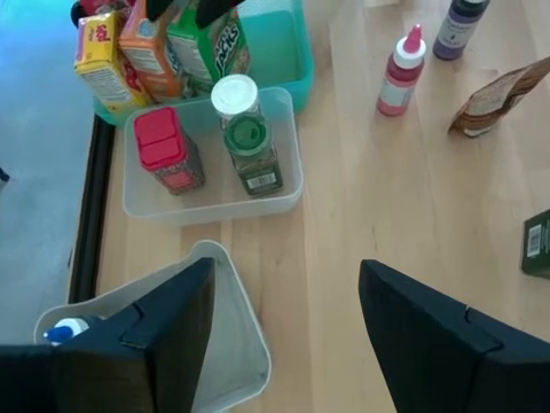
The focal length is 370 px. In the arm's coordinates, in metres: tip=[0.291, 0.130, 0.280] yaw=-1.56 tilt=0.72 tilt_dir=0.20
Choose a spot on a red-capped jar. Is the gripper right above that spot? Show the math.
Red-capped jar: pixel (165, 147)
Where the gripper would land: (310, 328)
Offset right in the image ≈ -0.132 m
Offset up in the image ≈ 0.169 m
Image right, in the arm's axes = (cos(yaw), sin(yaw)) = (cos(-1.56), sin(-1.56)) = (0.011, -1.000)
Image up, in the arm's axes = (-sin(yaw), cos(yaw)) = (1.000, 0.011)
Move = offset right × image right + offset up × image up = -0.132 × (0.011, -1.000) + 0.169 × (1.000, 0.011) = (0.168, 0.134) m
Target = tip + move = (0.291, 0.130) + (0.168, 0.134) = (0.459, 0.264) m
Length of the move = √(0.168² + 0.134²) = 0.215 m
Lined up (within 0.02 m)? 0.215 ≥ 0.02, so no
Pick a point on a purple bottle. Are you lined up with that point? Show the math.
Purple bottle: pixel (446, 46)
Where the gripper would land: (310, 328)
Offset right in the image ≈ 0.175 m
Offset up in the image ≈ 0.308 m
Image right, in the arm's axes = (cos(yaw), sin(yaw)) = (cos(-1.56), sin(-1.56)) = (0.011, -1.000)
Image up, in the arm's axes = (-sin(yaw), cos(yaw)) = (1.000, 0.011)
Move = offset right × image right + offset up × image up = 0.175 × (0.011, -1.000) + 0.308 × (1.000, 0.011) = (0.310, -0.172) m
Target = tip + move = (0.291, 0.130) + (0.310, -0.172) = (0.601, -0.042) m
Length of the move = √(0.310² + (-0.172)²) = 0.355 m
Lined up (within 0.02 m)? 0.355 ≥ 0.02, so no
